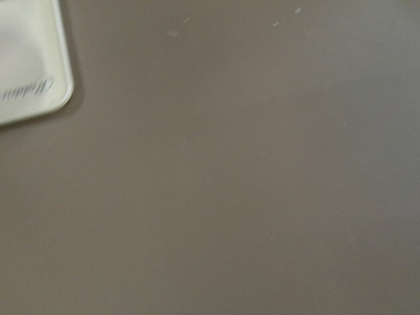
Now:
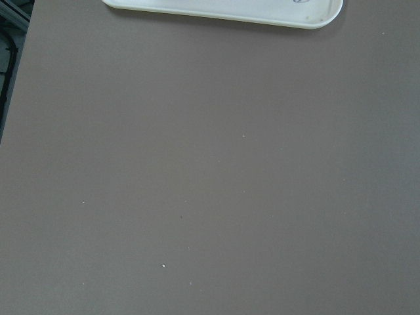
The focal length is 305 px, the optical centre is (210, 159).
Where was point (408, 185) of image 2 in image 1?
[189, 206]
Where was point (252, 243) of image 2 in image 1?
out of view
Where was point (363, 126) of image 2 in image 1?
[134, 168]
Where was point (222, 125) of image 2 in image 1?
[8, 216]
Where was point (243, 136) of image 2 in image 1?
[29, 219]
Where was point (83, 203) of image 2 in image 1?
out of view
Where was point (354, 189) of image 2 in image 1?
[143, 230]
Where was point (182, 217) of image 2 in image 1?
out of view
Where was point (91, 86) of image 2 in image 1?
out of view
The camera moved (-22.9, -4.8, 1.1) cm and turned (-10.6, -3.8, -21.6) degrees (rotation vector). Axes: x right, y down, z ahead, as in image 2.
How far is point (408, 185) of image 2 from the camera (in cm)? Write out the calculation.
Same point in image 1: (189, 206)
Lens distortion: small
Corrected for the turn = (189, 206) rotated by (10.6, 3.8, 21.6) degrees = (204, 143)
Disparity in x = 204 - 408 = -204 px
Pixels from centre = 204 - 210 = -6 px
Depth = (focal length * move right - pixels from centre * move ahead) / disparity = (305 * (-22.9) - (-6) * 1.1) / (-204) = (-6984.5 - (-6.6)) / (-204) = -6977.9 / (-204) = 34.2 cm
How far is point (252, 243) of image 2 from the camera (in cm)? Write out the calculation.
Same point in image 1: out of view, so can't triangulate
Estimated depth ≈ 35.3 cm
